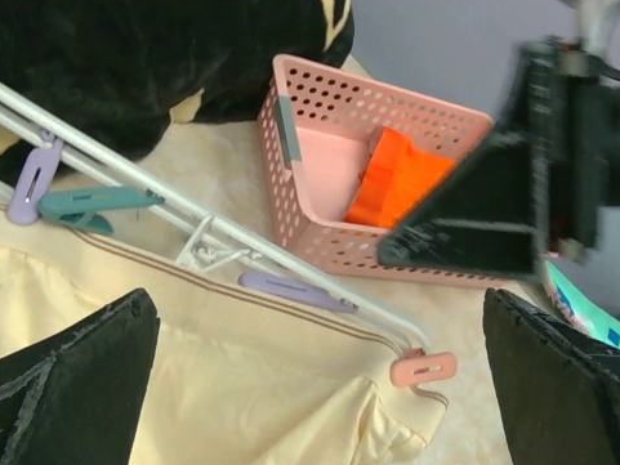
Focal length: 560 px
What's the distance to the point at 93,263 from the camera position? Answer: The depth is 31.3 cm.
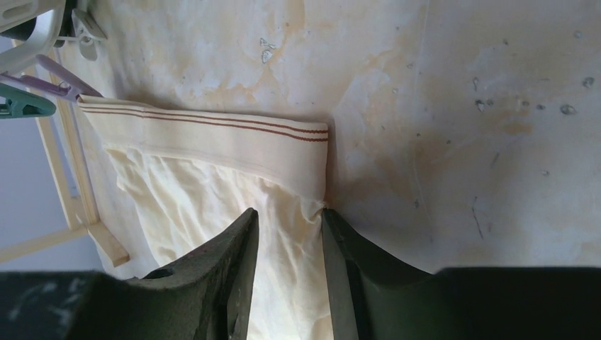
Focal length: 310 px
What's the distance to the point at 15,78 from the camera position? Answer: The depth is 24.6 cm.
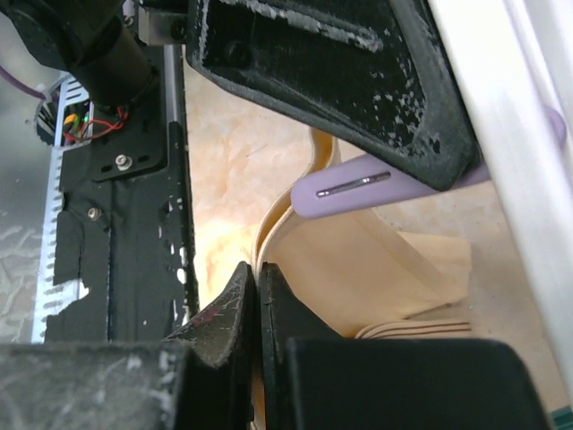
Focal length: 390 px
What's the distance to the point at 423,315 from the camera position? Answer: The depth is 23.2 cm.
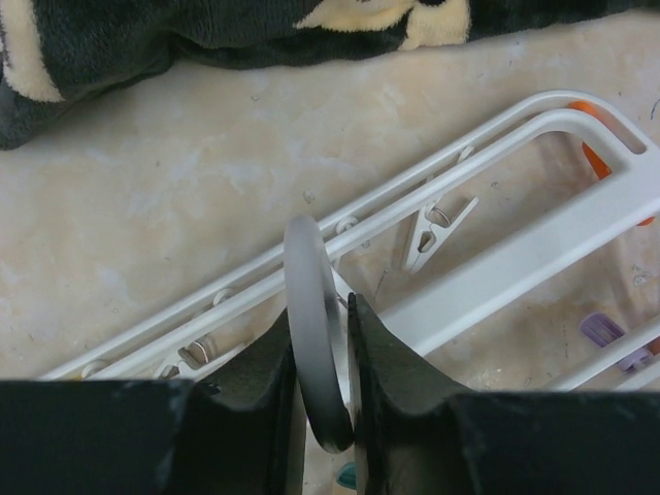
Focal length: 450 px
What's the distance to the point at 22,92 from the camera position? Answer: The depth is 15.1 cm.
